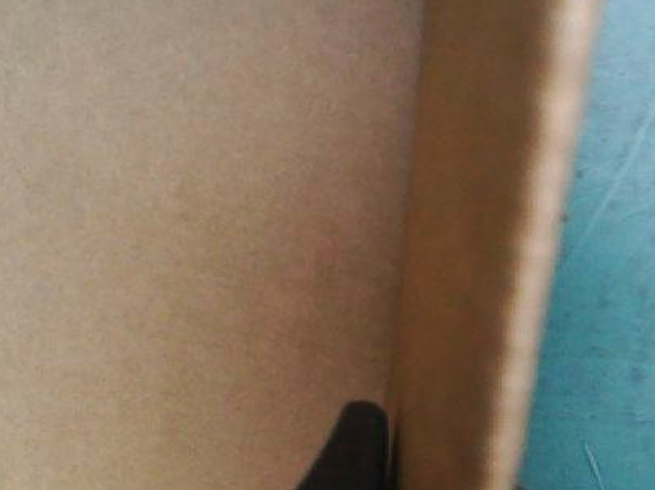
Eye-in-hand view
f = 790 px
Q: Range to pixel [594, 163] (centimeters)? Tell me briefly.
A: The photo places pixel [594, 163] at a depth of 16.4 centimeters.
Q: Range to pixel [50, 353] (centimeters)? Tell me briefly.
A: The photo places pixel [50, 353] at a depth of 19.4 centimeters.
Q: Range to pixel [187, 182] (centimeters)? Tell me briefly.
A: The photo places pixel [187, 182] at a depth of 18.0 centimeters.
